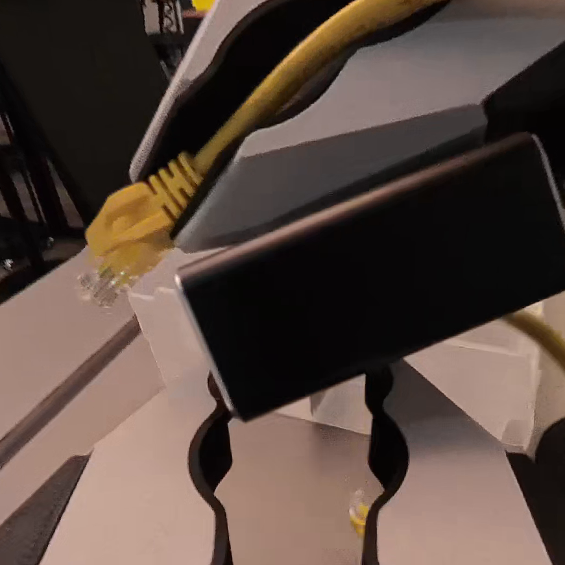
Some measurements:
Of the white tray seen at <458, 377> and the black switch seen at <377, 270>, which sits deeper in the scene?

white tray

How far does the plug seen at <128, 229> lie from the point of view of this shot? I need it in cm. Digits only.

11

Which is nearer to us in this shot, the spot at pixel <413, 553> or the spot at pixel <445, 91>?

spot at pixel <413, 553>

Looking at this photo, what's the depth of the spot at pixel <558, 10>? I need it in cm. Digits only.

9

